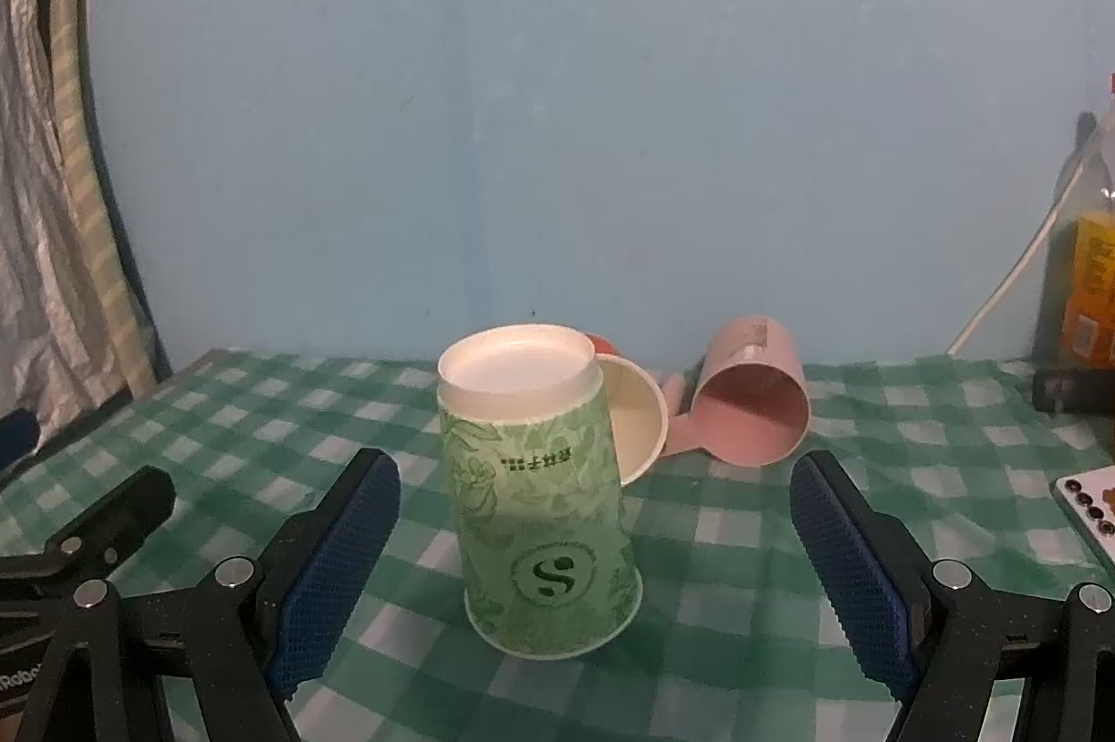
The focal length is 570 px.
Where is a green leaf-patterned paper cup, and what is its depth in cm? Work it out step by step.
Location: (551, 580)
Edge pixels: (455, 506), (618, 477)
Size in the image = sqrt((618 - 455)**2 + (506 - 477)**2) = 166 px
Actual size ~ 6.2 cm
Distance from the camera = focal length * actual size / size in the image = 570 * 6.2 / 166 = 21.3 cm
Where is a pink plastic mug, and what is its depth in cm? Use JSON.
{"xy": [748, 416], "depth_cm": 37.2}
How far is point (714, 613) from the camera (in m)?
0.23
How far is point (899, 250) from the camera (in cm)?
41.4
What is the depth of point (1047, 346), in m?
0.41
